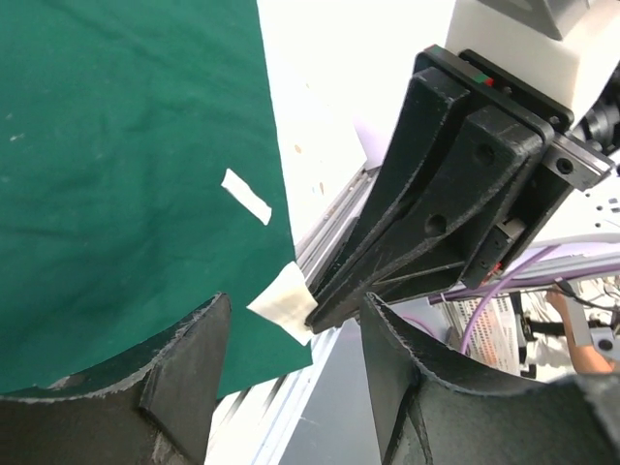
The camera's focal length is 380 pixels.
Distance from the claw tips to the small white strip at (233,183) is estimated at 255 mm.
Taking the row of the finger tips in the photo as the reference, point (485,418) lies below it.
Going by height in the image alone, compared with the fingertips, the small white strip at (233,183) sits higher.
